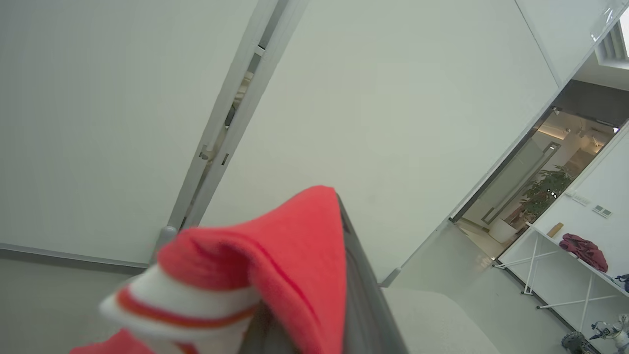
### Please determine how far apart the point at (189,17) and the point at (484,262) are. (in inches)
Approximately 140.0 in.

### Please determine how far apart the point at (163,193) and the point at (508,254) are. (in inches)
Approximately 145.2 in.

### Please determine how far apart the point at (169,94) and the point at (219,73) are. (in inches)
Approximately 4.7 in.

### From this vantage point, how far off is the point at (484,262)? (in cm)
Close to 288.9 cm.

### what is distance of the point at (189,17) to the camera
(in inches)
Depth: 17.6 in.

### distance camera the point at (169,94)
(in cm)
It's about 51.8 cm away.

